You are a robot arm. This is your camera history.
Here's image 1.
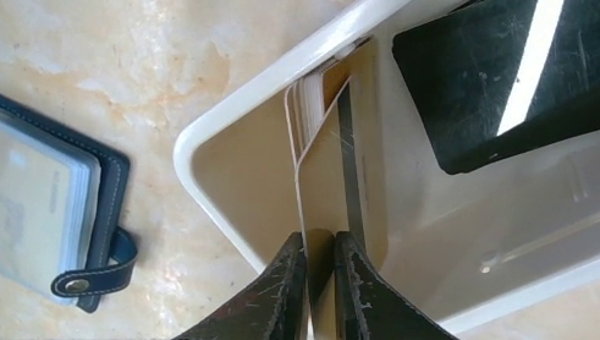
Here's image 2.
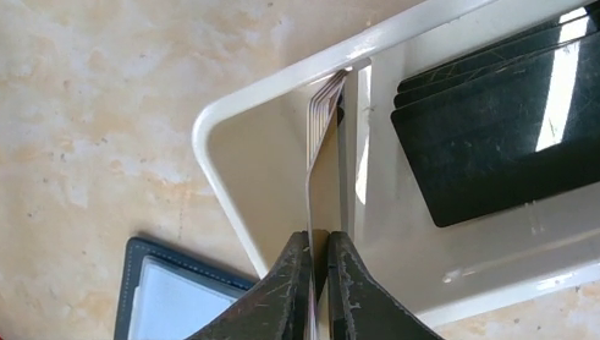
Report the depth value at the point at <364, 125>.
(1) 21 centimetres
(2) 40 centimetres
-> 1
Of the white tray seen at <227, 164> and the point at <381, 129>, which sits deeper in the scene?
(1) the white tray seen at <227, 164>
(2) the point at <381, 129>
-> 2
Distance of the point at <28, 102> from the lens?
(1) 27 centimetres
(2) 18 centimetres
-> 1
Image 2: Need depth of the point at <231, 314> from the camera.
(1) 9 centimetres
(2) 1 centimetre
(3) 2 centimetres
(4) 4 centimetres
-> 1
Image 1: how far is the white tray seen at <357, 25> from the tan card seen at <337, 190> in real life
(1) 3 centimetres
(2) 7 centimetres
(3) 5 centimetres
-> 3
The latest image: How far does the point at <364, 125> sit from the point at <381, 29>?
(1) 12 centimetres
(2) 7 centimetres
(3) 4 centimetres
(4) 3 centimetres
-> 2
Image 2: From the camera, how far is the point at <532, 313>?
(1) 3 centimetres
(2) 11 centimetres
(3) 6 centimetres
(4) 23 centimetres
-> 4
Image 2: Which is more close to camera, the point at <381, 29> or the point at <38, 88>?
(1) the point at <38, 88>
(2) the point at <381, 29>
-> 2
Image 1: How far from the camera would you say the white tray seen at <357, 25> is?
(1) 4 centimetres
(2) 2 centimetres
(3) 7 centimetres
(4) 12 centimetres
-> 4
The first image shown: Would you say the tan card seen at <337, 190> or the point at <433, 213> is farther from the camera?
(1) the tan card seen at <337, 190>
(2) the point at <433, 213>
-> 2
